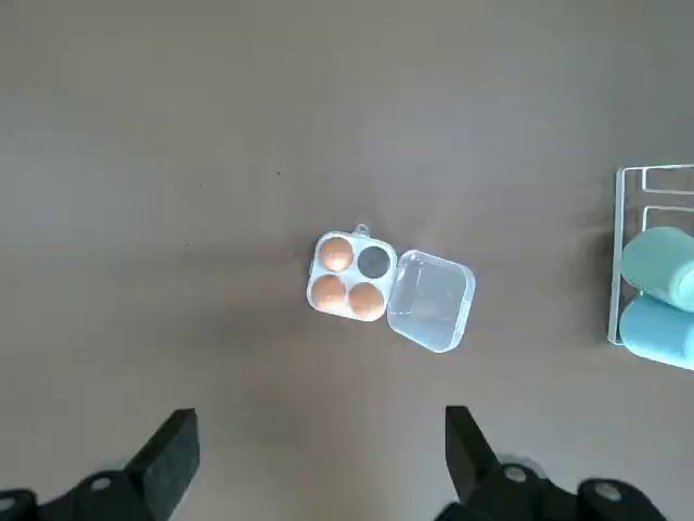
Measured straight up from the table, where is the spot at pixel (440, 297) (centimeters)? ~6.7cm.
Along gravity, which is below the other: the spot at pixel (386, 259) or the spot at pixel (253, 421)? The spot at pixel (253, 421).
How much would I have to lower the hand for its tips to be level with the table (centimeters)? ~40.0cm.
